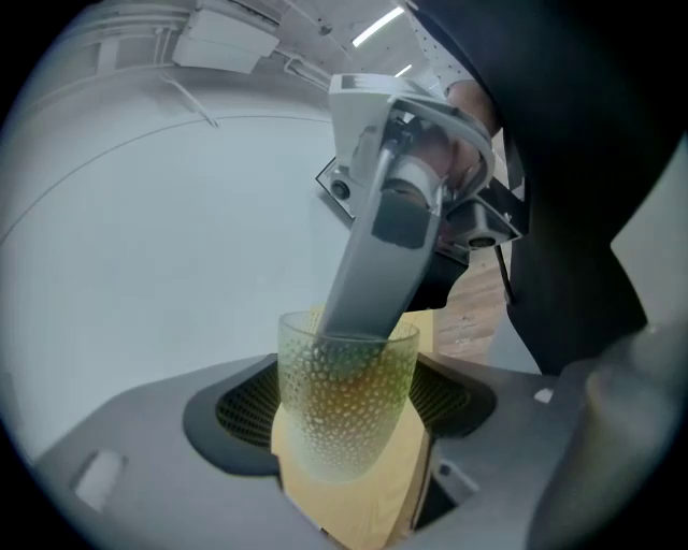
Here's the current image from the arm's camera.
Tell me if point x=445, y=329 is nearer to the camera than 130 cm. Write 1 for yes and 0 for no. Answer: 1
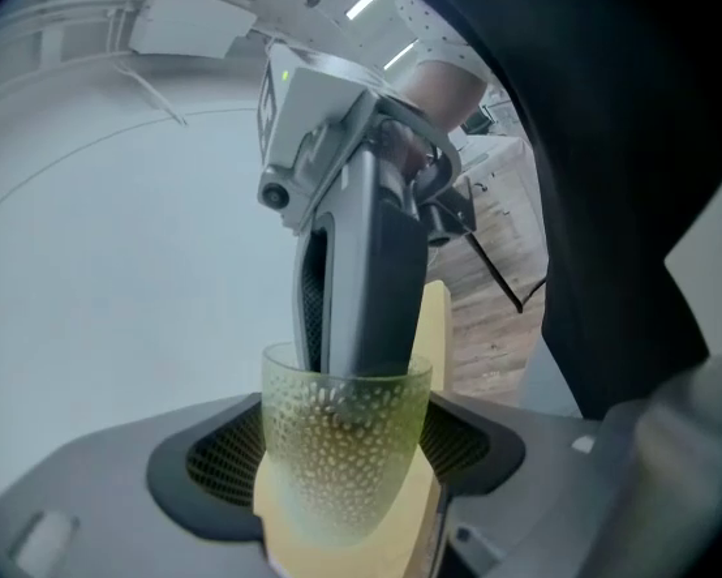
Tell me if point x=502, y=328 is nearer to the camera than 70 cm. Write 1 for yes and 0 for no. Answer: 0
